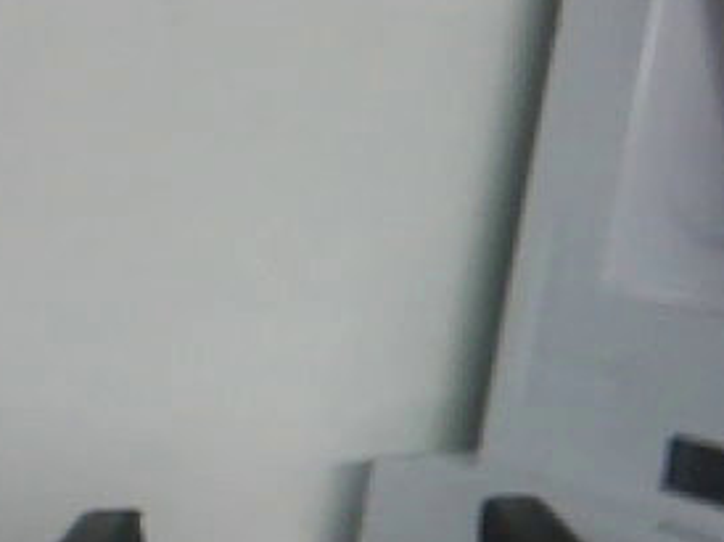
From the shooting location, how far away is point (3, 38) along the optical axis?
250mm

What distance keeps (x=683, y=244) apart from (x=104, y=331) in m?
0.132

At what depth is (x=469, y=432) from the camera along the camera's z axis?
0.352m

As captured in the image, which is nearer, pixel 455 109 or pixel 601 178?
pixel 601 178

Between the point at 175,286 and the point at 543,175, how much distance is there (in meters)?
0.084

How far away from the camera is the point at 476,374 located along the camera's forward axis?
0.349 m

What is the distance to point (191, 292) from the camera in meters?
0.284

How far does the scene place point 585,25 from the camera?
0.973ft

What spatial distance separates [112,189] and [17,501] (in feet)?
0.216

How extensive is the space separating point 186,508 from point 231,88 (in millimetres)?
94

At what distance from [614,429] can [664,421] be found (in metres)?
0.012

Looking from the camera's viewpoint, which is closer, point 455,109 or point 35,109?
point 35,109

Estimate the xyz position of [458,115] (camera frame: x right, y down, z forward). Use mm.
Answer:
(24, -39, 328)

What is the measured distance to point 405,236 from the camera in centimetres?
32.3

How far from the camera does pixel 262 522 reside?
0.309 m

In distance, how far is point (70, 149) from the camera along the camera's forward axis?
261mm

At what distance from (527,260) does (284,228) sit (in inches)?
2.15

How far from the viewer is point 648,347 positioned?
265mm

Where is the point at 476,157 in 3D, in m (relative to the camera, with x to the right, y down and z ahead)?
(0.029, -0.029, 0.334)

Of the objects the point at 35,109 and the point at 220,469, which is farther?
the point at 220,469

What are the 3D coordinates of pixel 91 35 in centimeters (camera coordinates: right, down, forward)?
(-5.4, -4.7, 26.2)
